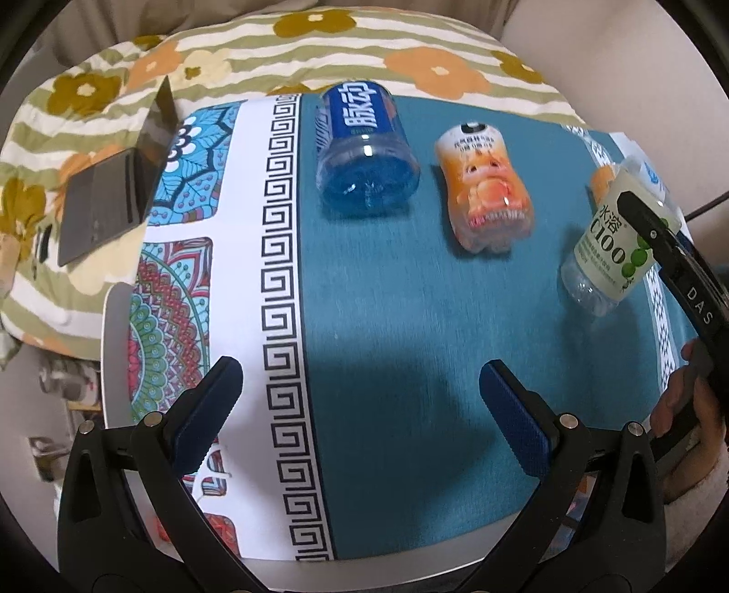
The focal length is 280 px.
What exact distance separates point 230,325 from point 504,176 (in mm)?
199

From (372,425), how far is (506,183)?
0.169m

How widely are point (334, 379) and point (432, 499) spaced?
108 mm

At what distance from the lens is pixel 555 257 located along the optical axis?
20.6 centimetres

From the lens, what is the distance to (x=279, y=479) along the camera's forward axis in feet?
0.450

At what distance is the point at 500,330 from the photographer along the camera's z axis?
0.181m

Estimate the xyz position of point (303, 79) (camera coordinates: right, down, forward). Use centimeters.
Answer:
(-13.6, -46.3, 52.2)

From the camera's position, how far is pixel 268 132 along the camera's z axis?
219 mm

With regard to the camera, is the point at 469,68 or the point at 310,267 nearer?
the point at 310,267

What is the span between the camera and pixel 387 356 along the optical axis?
16.9cm

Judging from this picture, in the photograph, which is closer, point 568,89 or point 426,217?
point 426,217

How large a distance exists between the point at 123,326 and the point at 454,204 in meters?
0.239

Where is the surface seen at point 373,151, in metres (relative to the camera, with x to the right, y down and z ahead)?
(0.006, -0.071, 0.146)

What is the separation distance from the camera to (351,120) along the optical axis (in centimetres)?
15.2

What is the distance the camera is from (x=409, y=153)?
155 millimetres

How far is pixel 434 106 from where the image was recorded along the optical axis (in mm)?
256

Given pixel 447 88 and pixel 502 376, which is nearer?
pixel 502 376
